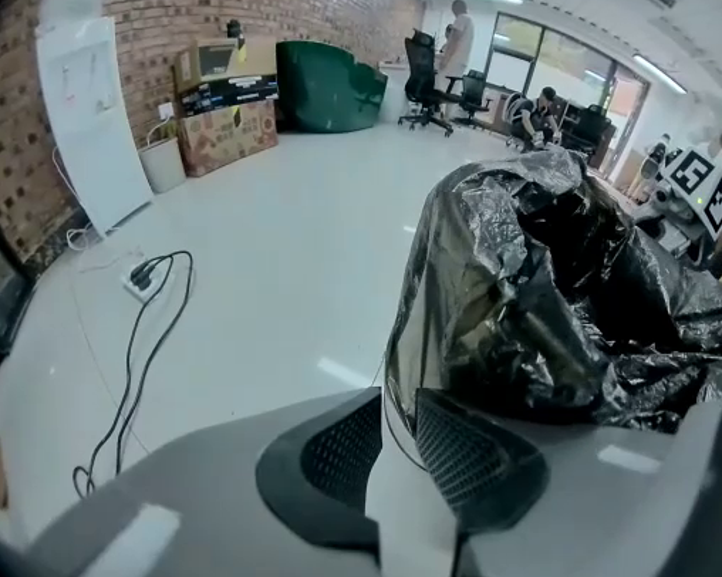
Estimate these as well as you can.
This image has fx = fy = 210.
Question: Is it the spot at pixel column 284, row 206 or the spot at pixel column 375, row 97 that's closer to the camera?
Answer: the spot at pixel column 284, row 206

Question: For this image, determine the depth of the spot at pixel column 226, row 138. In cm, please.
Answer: 97.1 cm

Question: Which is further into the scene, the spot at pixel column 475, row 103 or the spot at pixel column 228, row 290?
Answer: the spot at pixel column 475, row 103

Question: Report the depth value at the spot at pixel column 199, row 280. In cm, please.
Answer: 46.7 cm

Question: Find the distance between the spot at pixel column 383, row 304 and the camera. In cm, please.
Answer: 43.0 cm

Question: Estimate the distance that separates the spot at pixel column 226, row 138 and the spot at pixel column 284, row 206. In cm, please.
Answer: 78.8 cm

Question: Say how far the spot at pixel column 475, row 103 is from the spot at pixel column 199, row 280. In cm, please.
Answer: 485.3 cm

